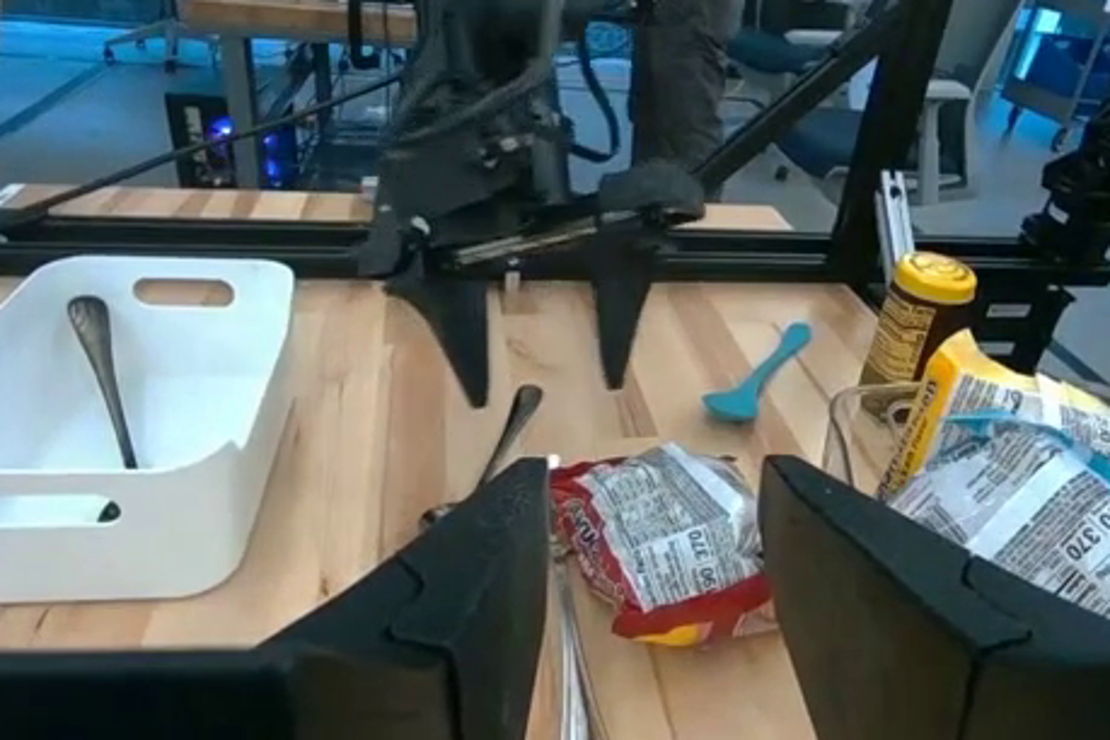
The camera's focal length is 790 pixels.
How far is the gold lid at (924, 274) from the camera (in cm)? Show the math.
Actual size ≈ 4.7 cm
Endpoints: (897, 265), (973, 290)
Size in the image = √((973 - 897)² + (290 - 265)²) = 80 px
Depth = focal length · actual size / size in the image = 790 · 4.7 / 80 = 46.4 cm
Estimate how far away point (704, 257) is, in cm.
69.8
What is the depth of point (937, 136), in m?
2.185
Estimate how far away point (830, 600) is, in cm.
8.3
